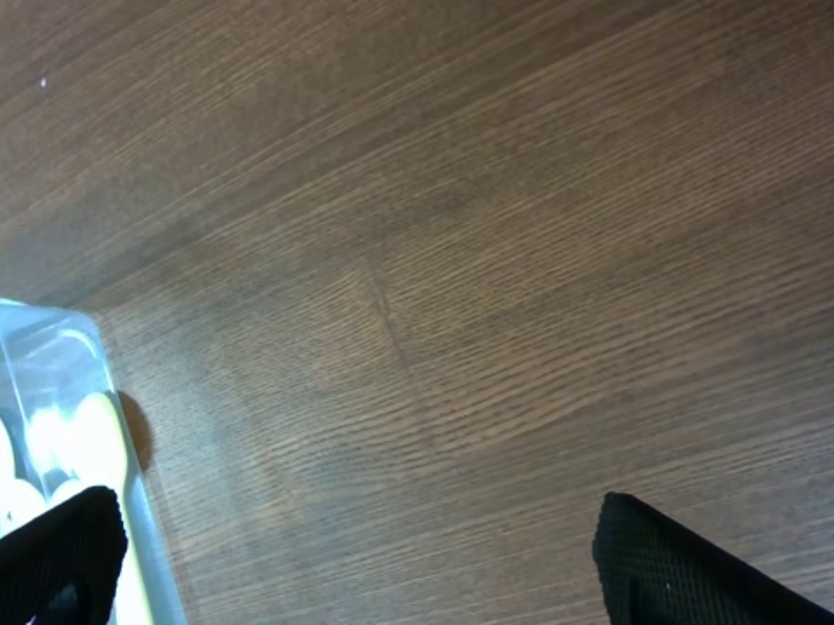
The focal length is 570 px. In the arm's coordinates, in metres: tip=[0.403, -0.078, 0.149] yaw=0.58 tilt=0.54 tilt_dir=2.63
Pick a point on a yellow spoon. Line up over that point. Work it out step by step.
Yellow spoon: at (98, 433)
Going straight down, the gripper lands at: (455, 404)
Error right in the picture ~ -0.190 m
Error up in the picture ~ -0.022 m
Picture right, in the arm's axes = (cos(yaw), sin(yaw)) = (cos(0.58), sin(0.58)) = (0.836, 0.548)
Picture up, in the arm's axes = (-sin(yaw), cos(yaw)) = (-0.548, 0.836)
Move = error right * picture right + error up * picture up = -0.190 * (0.836, 0.548) + (-0.022) * (-0.548, 0.836) = (-0.147, -0.123) m
Goal = tip + move = (0.403, -0.078) + (-0.147, -0.123) = (0.256, -0.201) m
Distance to move = sqrt((-0.147)**2 + (-0.123)**2) = 0.192 m
Lined up before the move (within 0.02 m)? 0.192 >= 0.02, so no
